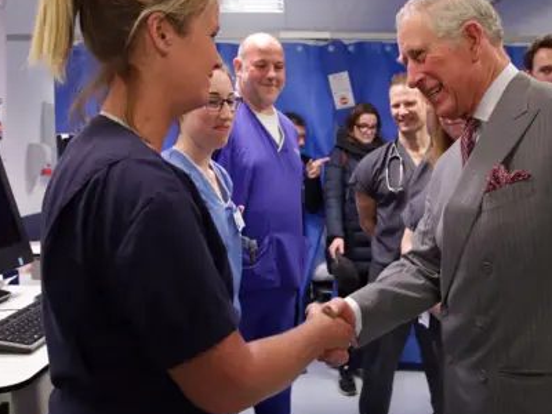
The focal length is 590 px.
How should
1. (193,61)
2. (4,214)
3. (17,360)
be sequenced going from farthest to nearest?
(4,214), (17,360), (193,61)

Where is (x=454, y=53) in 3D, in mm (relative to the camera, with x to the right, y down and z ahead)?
(374, -322, 1208)

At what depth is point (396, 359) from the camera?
2621 millimetres

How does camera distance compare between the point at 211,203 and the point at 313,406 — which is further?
the point at 313,406

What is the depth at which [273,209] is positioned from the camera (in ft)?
7.54

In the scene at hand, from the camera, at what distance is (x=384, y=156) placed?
2864 millimetres

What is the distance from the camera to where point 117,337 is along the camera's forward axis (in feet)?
2.68

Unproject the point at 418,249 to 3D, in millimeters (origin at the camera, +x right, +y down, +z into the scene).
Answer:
(368, 108, 1486)

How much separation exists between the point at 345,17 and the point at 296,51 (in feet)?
8.53

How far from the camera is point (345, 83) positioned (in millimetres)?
3822

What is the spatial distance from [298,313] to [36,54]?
2.67m

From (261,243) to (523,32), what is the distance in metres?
5.50

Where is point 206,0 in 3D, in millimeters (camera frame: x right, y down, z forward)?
(-105, -317, 930)

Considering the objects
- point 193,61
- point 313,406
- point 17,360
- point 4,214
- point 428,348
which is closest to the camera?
point 193,61

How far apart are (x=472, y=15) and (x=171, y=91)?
670mm

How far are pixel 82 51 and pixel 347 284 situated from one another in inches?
95.1

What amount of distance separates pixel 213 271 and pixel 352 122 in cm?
294

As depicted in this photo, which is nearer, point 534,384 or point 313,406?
point 534,384

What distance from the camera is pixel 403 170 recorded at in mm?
2796

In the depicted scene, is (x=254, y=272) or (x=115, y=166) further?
(x=254, y=272)

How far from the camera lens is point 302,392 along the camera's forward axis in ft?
11.4

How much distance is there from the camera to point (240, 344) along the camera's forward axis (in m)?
0.83

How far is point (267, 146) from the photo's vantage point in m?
2.31
